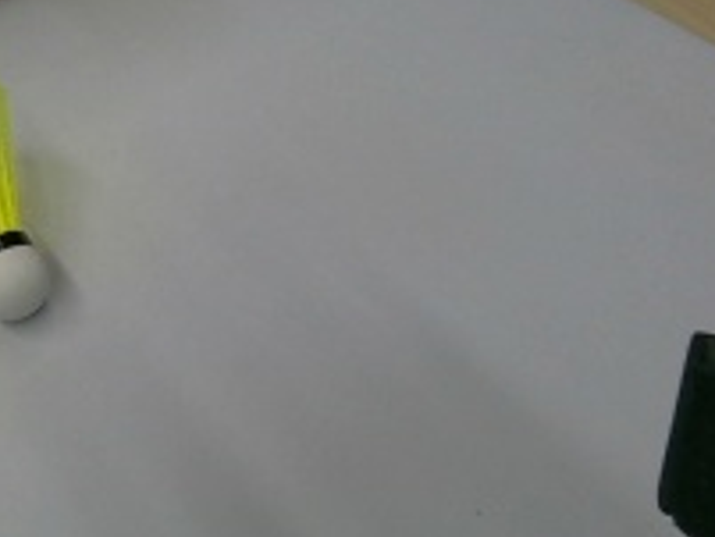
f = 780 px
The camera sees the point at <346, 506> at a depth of 225 mm.
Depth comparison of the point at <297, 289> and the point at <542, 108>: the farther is the point at <542, 108>.
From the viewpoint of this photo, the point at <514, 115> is 337 mm away.
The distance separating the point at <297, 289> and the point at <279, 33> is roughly 144 mm.
